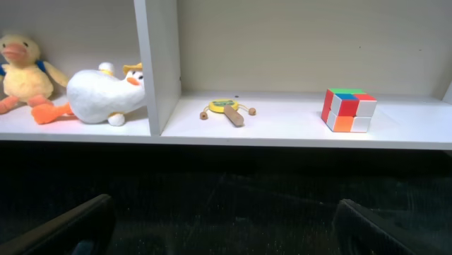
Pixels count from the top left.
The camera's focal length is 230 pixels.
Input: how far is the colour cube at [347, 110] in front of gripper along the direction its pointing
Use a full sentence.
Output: The axial distance from the jaws to the colour cube at [347, 110] is 225 mm.
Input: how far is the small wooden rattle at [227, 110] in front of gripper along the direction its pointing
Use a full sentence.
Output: The axial distance from the jaws to the small wooden rattle at [227, 110] is 273 mm.
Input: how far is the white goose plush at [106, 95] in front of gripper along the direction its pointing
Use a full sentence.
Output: The axial distance from the jaws to the white goose plush at [106, 95] is 225 mm.
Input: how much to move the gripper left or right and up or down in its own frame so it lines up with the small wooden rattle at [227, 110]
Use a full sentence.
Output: The alignment correction needed for the small wooden rattle at [227, 110] in the gripper frame is 1 mm to the left and 78 mm down.
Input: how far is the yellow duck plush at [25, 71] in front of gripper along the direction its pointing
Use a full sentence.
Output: The axial distance from the jaws to the yellow duck plush at [25, 71] is 298 mm.
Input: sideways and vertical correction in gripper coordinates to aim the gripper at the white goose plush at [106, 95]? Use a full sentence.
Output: To line the gripper up with the white goose plush at [106, 95] in its own frame, it should move 168 mm to the left and 36 mm down.
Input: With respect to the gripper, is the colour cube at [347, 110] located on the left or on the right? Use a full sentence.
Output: Aligning the TCP with the colour cube at [347, 110] requires a shift to the right.
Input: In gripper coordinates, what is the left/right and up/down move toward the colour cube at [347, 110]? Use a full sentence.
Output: The alignment correction needed for the colour cube at [347, 110] in the gripper frame is 167 mm to the right and 54 mm down.
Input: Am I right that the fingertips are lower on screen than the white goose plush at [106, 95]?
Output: Yes.
